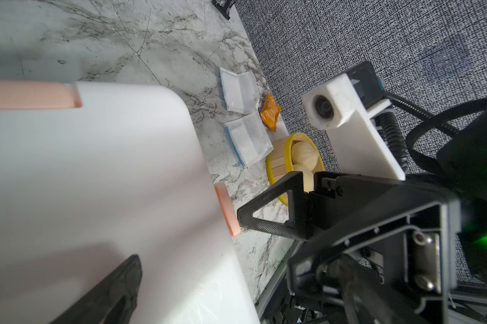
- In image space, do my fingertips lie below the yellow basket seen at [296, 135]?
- Yes.
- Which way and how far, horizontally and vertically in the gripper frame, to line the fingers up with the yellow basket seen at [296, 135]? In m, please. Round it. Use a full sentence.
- Aligning the claw with the yellow basket seen at [296, 135] in the end effector's frame takes 0.15 metres to the right and 0.08 metres down.
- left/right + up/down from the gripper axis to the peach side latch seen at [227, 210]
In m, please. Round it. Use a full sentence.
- In gripper coordinates, pointing the fingers straight at the peach side latch seen at [227, 210] calls for a shift of 0.01 metres to the left and 0.03 metres down.
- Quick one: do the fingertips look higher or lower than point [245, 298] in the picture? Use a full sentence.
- In the picture, the fingertips appear higher than point [245, 298].
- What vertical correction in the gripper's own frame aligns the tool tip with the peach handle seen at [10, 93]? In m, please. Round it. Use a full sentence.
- In the gripper's frame, the vertical correction needed to align with the peach handle seen at [10, 93] is 0.07 metres up.
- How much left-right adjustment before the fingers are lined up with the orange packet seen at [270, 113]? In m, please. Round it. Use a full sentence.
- The TCP must translate sideways to align with the orange packet seen at [270, 113], by 0.09 metres to the right.
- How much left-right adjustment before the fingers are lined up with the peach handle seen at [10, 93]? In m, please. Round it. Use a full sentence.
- The TCP must translate sideways to align with the peach handle seen at [10, 93], by 0.10 metres to the left.
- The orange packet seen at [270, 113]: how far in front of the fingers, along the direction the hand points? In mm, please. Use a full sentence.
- The forward offset of the orange packet seen at [270, 113] from the gripper's fingertips along the gripper's pointing direction is 422 millimetres.
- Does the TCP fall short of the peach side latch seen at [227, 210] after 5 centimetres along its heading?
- yes
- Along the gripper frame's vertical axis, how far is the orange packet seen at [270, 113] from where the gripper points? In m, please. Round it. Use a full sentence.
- For the arm to point straight at the orange packet seen at [270, 113], its up/down shift in the gripper's own frame is 0.05 metres down.
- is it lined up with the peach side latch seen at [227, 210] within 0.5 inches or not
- no
